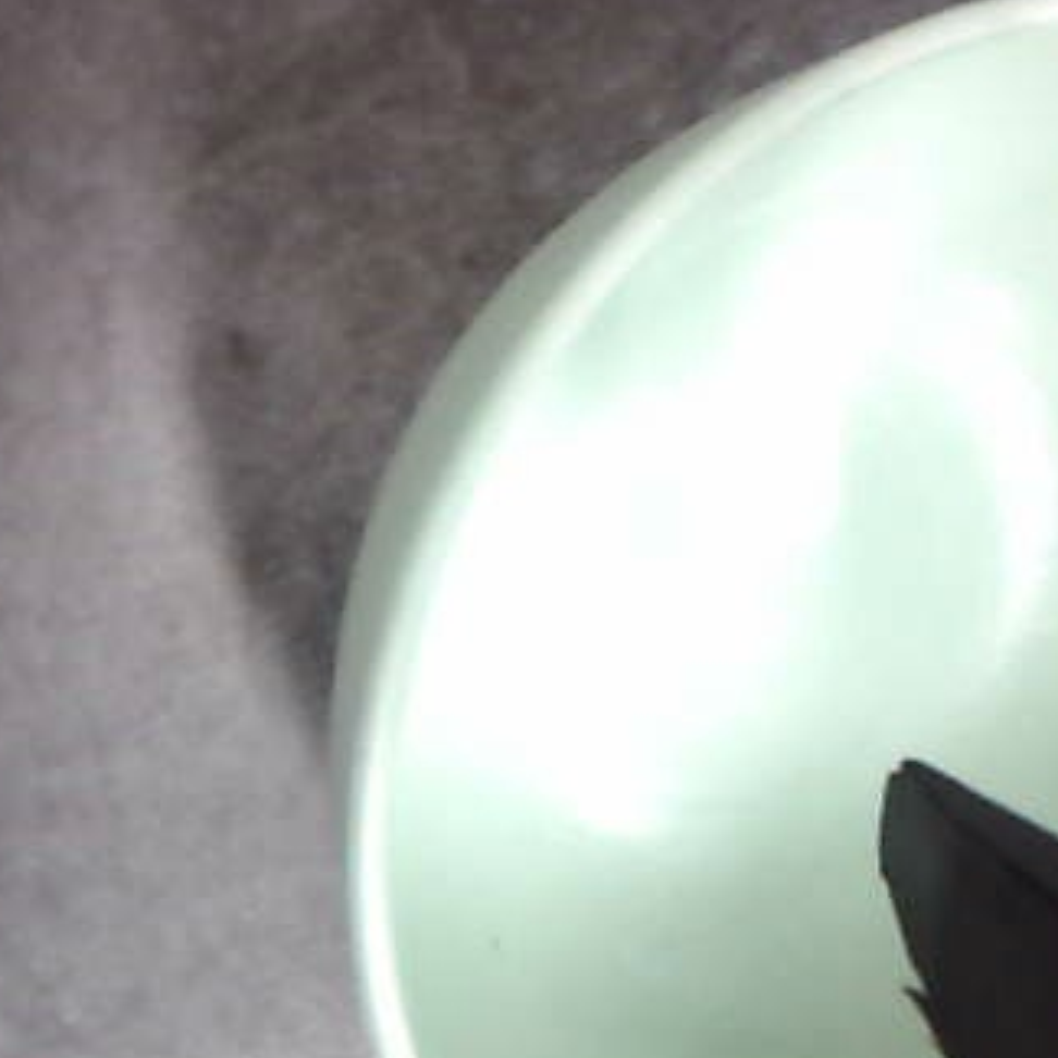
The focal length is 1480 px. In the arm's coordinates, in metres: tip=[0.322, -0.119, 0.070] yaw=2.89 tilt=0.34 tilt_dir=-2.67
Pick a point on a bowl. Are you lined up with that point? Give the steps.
Bowl: at (873, 618)
Where the gripper would land: (353, 812)
Error right in the picture ≈ 0.078 m
Error up in the picture ≈ 0.001 m
Picture right, in the arm's axes = (cos(yaw), sin(yaw)) = (cos(2.89), sin(2.89)) = (-0.969, 0.249)
Picture up, in the arm's axes = (-sin(yaw), cos(yaw)) = (-0.249, -0.969)
Move = error right * picture right + error up * picture up = 0.078 * (-0.969, 0.249) + 0.001 * (-0.249, -0.969) = (-0.076, 0.018) m
New position = tip + move = (0.322, -0.119) + (-0.076, 0.018) = (0.246, -0.101) m
Distance to move = sqrt((-0.076)^2 + 0.018^2) = 0.078 m
Lined up (within 0.02 m)? 0.078 >= 0.02, so no
